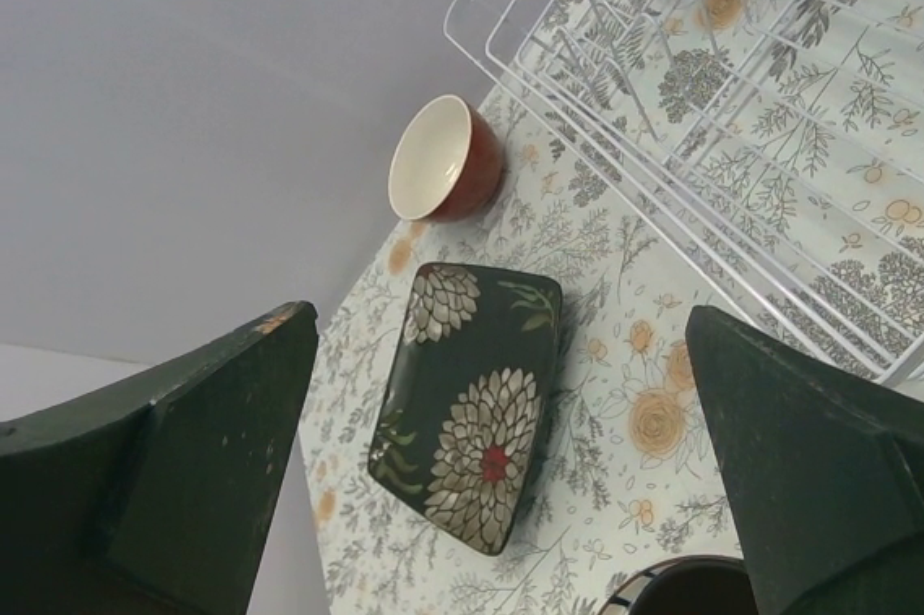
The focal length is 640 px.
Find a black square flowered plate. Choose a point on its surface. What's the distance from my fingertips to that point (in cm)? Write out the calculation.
Where the fingertips would meet: at (501, 318), depth ~ 14.9 cm
Black square flowered plate: at (474, 364), depth ~ 51.3 cm
Ahead = object depth - fingertip depth = 51.3 - 14.9 = 36.4 cm
Right of the fingertips ~ -2.4 cm
Down from the fingertips ~ 8.1 cm
Straight-line distance = sqrt(ahead**2 + right**2 + down**2) = sqrt(36.4**2 + (-2.4)**2 + 8.1**2) = 37.4 cm
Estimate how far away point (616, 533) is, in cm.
38.4
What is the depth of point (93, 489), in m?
0.070
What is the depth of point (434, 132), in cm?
59.3
